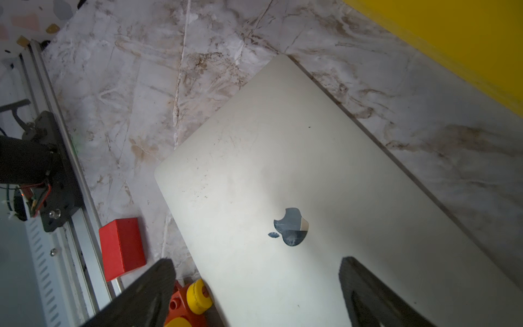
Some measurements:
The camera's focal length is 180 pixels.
For the fingers to line up with the laptop located at (286, 193), the hand should shift 1 inch right.
In the gripper's forward direction, the gap from the tips to the red block located at (120, 240) measures 4 inches.
From the look of it, the laptop located at (286, 193) is 8 inches from the camera.
